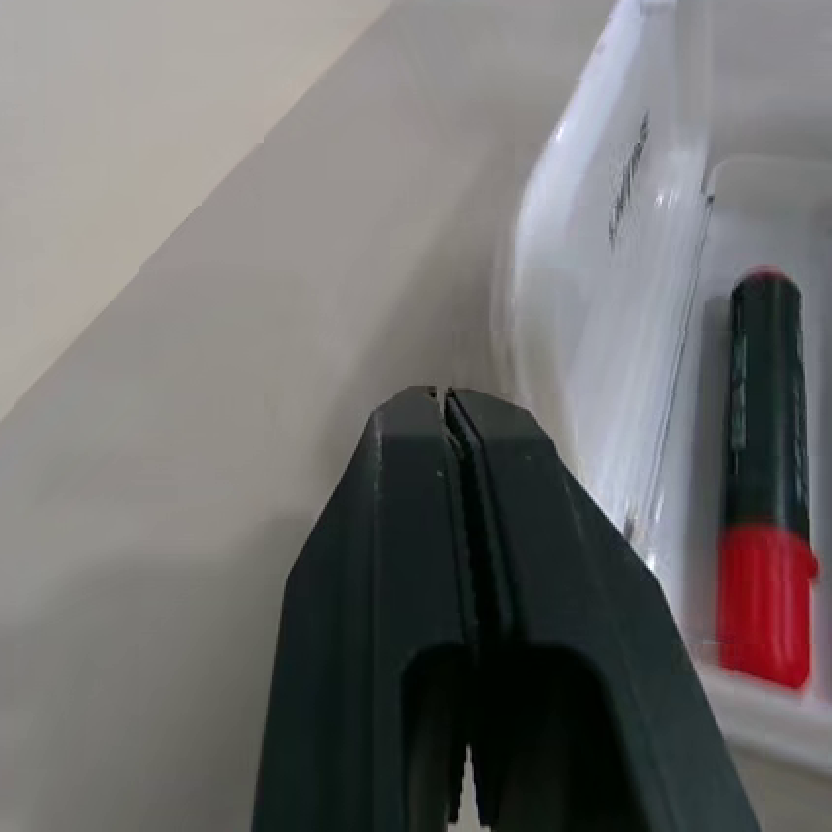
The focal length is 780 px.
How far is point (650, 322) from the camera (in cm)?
17.7
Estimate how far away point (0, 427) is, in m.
0.212
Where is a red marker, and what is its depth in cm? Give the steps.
Location: (770, 566)
Edges: (727, 476), (807, 479)
Span in pixels = √((807 − 727)² + (479 − 476)²) = 80 px
Actual span ≈ 1.6 cm
Depth = focal length × actual span / span in pixels = 780 × 1.6 / 80 = 15.6 cm
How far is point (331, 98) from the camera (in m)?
0.323
